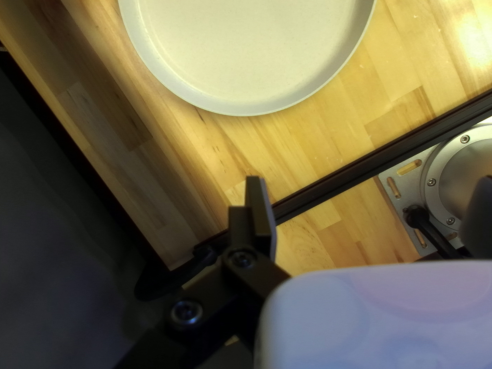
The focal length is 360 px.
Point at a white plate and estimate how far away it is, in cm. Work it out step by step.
Position in the image: (243, 55)
Endpoints: (140, 57), (349, 57)
Size in pixels = 349 - 140 = 209 px
True size ≈ 21.2 cm
Distance = focal length * true size / size in pixels = 360 * 21.2 / 209 = 36.5 cm
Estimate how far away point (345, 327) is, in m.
0.067
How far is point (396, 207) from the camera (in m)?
0.429
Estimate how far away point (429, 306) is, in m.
0.070
